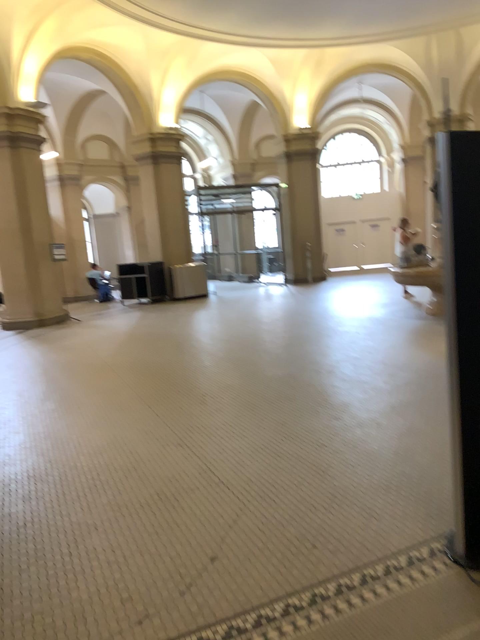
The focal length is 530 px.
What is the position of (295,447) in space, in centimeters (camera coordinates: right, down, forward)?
(38, 92, 378)

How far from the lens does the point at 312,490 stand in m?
3.12

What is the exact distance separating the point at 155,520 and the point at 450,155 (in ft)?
7.60

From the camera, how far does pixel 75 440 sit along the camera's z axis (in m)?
4.27

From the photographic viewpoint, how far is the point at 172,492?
3.22m

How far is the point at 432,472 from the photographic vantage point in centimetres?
321

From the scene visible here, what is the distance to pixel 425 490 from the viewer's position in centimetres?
300

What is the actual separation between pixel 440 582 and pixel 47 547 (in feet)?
6.19

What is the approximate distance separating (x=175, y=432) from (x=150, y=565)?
1783mm

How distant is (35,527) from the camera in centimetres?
294

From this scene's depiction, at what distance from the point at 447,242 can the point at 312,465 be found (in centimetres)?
187

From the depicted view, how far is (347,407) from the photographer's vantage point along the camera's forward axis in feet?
14.8

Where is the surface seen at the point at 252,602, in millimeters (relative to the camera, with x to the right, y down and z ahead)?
(47, 1164, 2182)

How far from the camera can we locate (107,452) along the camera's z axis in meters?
3.95

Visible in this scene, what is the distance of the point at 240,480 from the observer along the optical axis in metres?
3.32

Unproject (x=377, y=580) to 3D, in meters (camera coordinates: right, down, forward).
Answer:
(0.58, 1.11, 2.26)

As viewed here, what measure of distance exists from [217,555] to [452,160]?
6.66 ft
